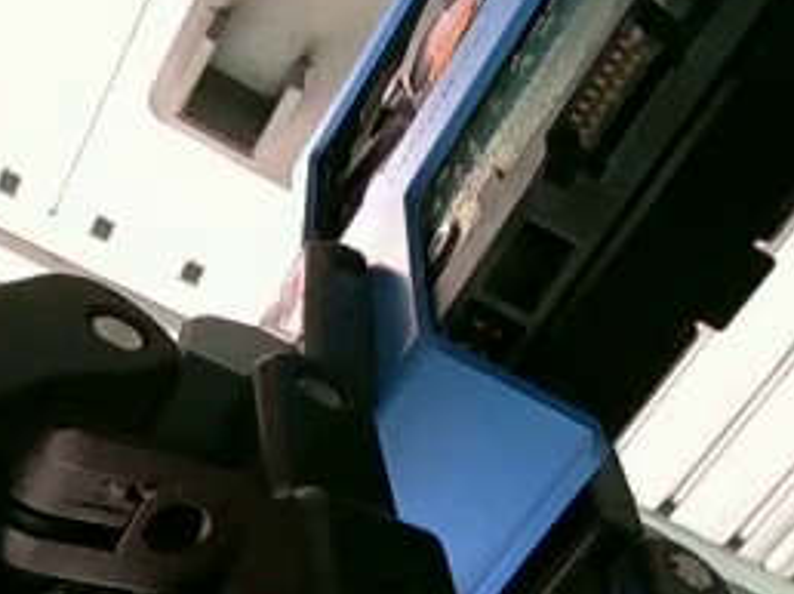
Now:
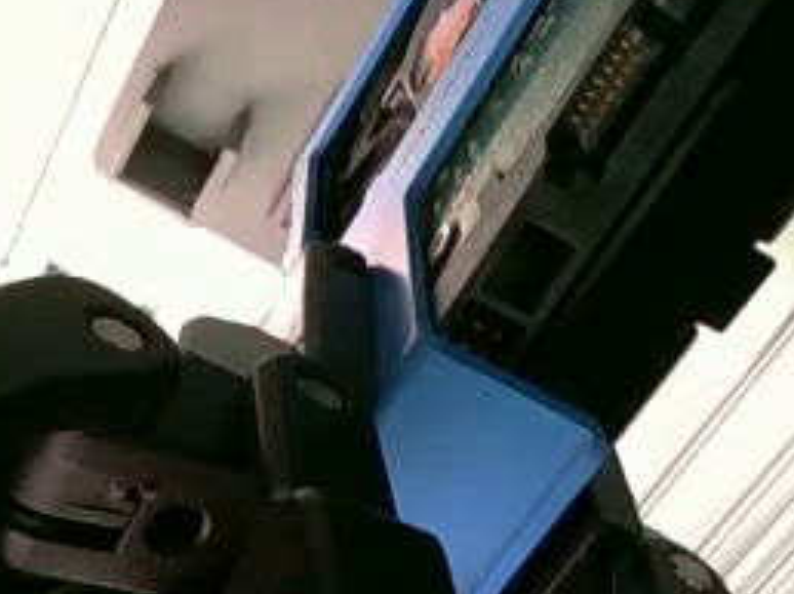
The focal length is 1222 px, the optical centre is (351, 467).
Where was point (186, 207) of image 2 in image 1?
[247, 149]
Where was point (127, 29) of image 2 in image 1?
out of view
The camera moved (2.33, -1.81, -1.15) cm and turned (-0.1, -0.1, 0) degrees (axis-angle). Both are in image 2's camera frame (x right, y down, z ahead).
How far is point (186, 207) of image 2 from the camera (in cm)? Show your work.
Same point in image 1: (247, 149)
Lens distortion: small
With the camera's turn undone = (247, 149) rotated by (0.1, 0.1, 0) degrees = (249, 147)
Shift in x = 249 − 186 = 63 px
Pixels from centre = 249 − 351 = -102 px
Depth = (focal length × move right − pixels from centre × move ahead) ÷ shift = (1222 × 2.33 − (-102) × (-1.15)) ÷ 63 = (2847.26 − 117.3) ÷ 63 = 2729.96 ÷ 63 = 43.3 cm
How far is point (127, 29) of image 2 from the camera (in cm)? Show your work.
Same point in image 1: out of view, so can't triangulate
Depth ≈ 44.8 cm
